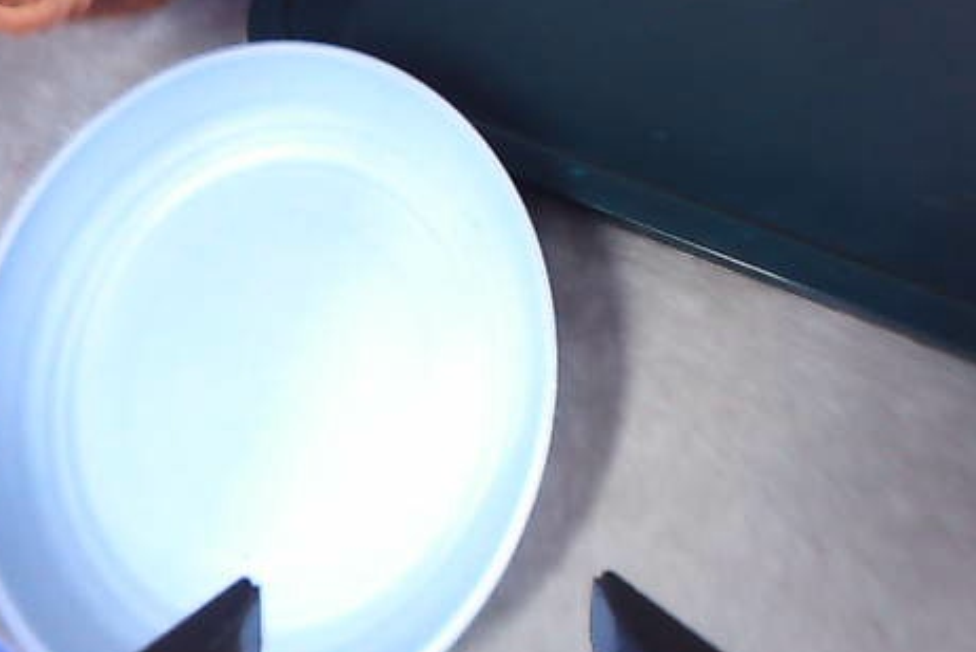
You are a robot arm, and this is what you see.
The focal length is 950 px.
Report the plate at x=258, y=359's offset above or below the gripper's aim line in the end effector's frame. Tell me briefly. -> You'd move 31 millimeters down.
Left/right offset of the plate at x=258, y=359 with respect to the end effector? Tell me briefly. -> Close to 52 millimeters to the left.
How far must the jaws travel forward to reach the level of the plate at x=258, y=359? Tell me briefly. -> Something like 175 millimeters.
